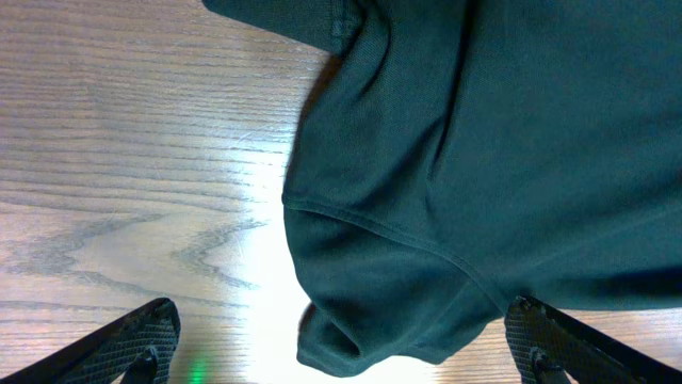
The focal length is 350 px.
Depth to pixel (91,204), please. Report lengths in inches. I'd estimate 8.2 inches.
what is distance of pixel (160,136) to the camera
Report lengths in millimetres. I'd estimate 195 millimetres.
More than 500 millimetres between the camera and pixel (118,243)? No
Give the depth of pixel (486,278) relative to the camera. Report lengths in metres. Somewhere near 0.258 metres.
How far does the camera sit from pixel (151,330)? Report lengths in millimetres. The depth is 82 millimetres.
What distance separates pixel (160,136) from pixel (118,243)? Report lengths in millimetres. That's roughly 83 millimetres.
